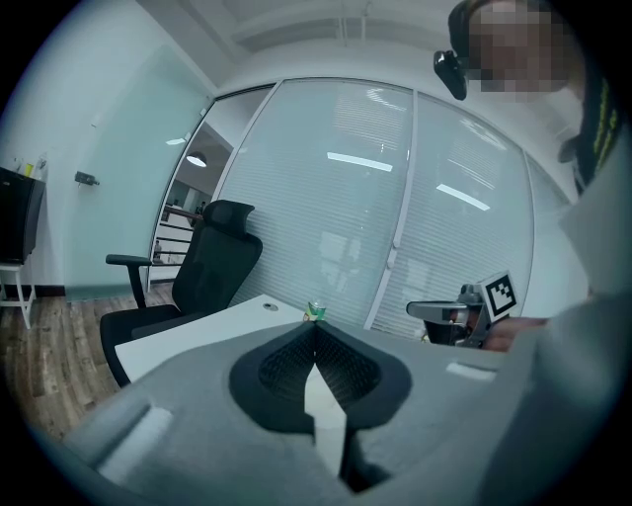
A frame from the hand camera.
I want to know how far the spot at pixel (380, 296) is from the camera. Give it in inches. 25.2 in
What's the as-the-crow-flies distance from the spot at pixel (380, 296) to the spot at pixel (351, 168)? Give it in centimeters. 66.6 cm
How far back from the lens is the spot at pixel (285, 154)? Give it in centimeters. 80.2 cm
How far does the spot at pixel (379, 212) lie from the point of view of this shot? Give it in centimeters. 68.6 cm
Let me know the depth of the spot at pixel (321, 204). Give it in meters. 0.745 m
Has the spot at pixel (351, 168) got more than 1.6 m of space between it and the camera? no
